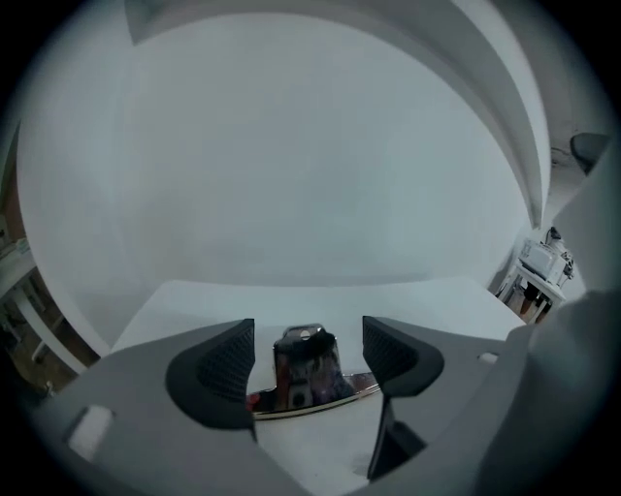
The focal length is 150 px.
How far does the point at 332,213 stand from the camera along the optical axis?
34.6 centimetres

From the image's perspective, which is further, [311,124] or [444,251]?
[444,251]

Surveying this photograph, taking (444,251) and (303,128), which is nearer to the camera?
(303,128)

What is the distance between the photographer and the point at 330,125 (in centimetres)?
22.8

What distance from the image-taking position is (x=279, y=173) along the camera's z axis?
284mm

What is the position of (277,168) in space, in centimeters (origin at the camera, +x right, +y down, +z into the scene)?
(-6.9, -16.5, 27.6)

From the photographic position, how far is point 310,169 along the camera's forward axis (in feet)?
0.920

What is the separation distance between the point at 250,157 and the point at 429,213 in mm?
481

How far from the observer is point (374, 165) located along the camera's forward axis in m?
0.276

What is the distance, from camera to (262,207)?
0.328 metres

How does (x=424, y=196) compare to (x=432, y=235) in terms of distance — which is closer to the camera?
(x=424, y=196)

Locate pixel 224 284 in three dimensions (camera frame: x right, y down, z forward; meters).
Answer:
(-0.298, 0.128, 0.459)

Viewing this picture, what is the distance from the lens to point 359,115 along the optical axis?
0.218 m

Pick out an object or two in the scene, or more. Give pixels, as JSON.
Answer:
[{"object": "small white table", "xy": [310, 295]}]

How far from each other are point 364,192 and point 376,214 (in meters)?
0.071

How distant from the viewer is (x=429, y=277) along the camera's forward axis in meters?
0.489

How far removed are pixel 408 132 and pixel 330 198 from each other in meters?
0.240

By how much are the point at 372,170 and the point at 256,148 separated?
0.805ft
